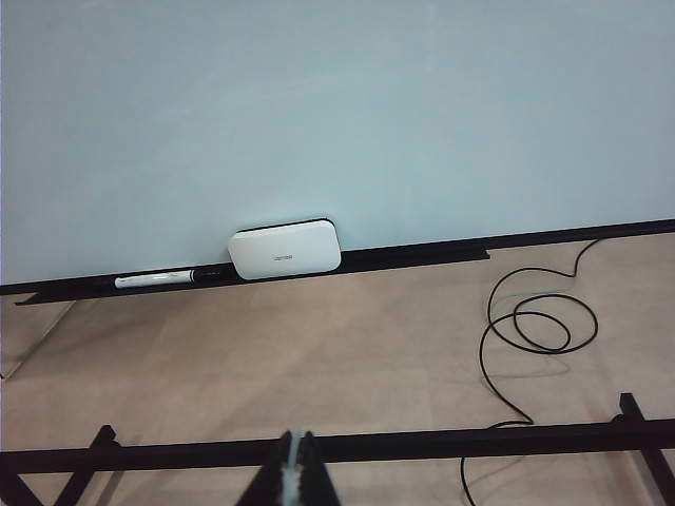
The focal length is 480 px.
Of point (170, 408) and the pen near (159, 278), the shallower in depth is the pen near (159, 278).
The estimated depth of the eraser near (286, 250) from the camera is 54.7 centimetres.
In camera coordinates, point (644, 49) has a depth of 43.1 centimetres.
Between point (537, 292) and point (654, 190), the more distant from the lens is point (537, 292).
